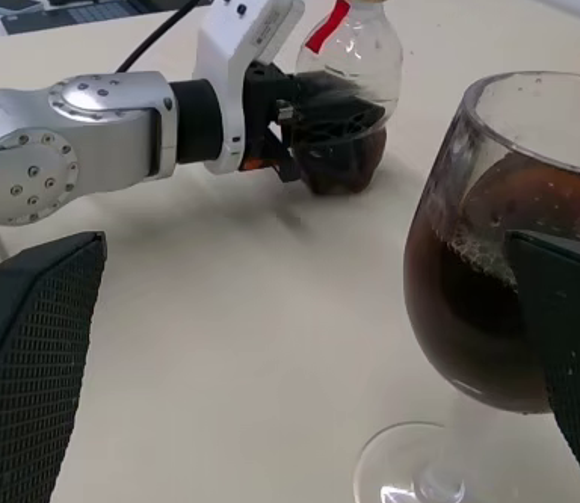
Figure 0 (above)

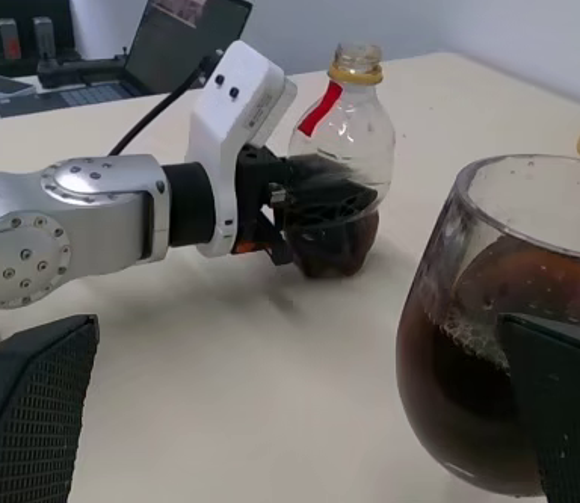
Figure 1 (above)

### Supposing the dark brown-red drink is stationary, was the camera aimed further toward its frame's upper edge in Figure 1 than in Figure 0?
yes

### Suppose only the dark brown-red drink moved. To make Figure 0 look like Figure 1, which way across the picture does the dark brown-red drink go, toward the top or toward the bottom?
toward the bottom

